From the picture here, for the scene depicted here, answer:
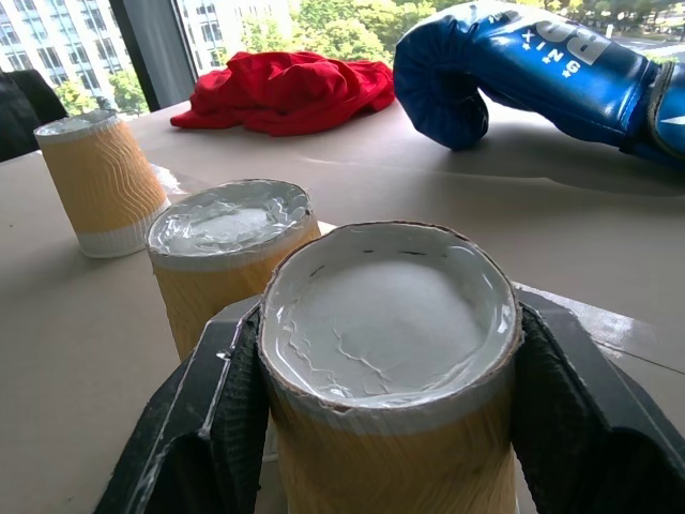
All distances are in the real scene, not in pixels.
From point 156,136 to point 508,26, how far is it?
469 millimetres

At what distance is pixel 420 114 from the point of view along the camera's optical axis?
1.060ft

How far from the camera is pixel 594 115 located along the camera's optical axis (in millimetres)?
259

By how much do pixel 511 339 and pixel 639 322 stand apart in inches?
4.98

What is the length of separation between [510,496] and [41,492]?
158 mm

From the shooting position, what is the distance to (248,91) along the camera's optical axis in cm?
49.5

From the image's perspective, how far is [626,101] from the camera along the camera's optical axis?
0.846 feet

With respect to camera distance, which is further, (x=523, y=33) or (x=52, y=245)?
(x=52, y=245)

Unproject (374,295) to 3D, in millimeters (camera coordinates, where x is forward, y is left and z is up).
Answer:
(91, -8, -8)

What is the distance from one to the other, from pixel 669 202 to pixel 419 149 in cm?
18.2

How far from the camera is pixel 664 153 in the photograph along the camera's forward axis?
0.25m

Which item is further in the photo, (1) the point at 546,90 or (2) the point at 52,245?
(2) the point at 52,245

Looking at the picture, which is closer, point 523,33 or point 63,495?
point 63,495

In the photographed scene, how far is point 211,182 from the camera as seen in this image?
0.39m

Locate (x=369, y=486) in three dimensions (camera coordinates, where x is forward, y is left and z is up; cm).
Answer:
(7.3, -0.6, -4.0)

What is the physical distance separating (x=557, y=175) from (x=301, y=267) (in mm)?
238

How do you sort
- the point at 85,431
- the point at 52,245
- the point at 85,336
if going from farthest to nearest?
the point at 52,245 → the point at 85,336 → the point at 85,431

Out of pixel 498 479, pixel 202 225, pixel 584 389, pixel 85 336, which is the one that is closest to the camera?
pixel 584 389

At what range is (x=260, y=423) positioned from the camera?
0.269ft

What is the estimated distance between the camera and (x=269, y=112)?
0.49 metres

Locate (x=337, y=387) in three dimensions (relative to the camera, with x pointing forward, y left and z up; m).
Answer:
(0.074, 0.000, -0.023)

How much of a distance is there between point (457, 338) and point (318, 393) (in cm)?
2.7

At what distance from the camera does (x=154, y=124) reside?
25.13 inches
